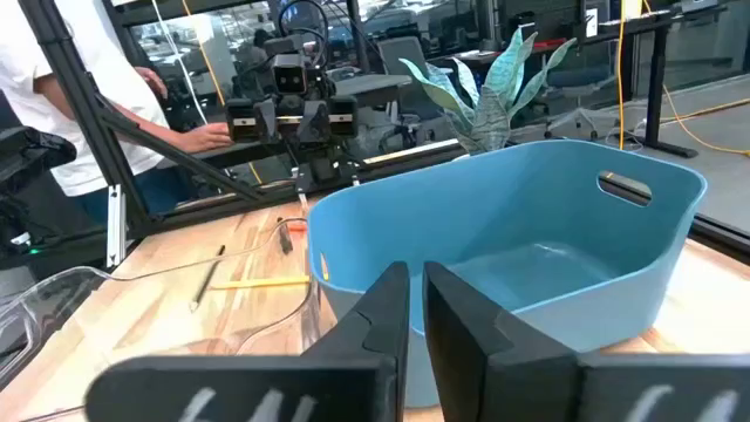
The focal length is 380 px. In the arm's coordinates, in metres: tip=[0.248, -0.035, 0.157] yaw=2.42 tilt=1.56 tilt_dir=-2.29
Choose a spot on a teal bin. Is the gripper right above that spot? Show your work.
Teal bin: at (566, 251)
Spot straight below the gripper: below the image
Offset right in the image ≈ 0.160 m
Offset up in the image ≈ 0.270 m
Image right, in the arm's axes = (cos(yaw), sin(yaw)) = (cos(2.42), sin(2.42)) = (-0.751, 0.661)
Image up, in the arm's axes = (-sin(yaw), cos(yaw)) = (-0.661, -0.751)
Move = offset right × image right + offset up × image up = 0.160 × (-0.751, 0.661) + 0.270 × (-0.661, -0.751) = (-0.299, -0.097) m
New position = tip + move = (0.248, -0.035) + (-0.299, -0.097) = (-0.051, -0.132) m
Length of the move = √((-0.299)² + (-0.097)²) = 0.314 m
Lined up (within 0.02 m)? 0.314 ≥ 0.02, so no
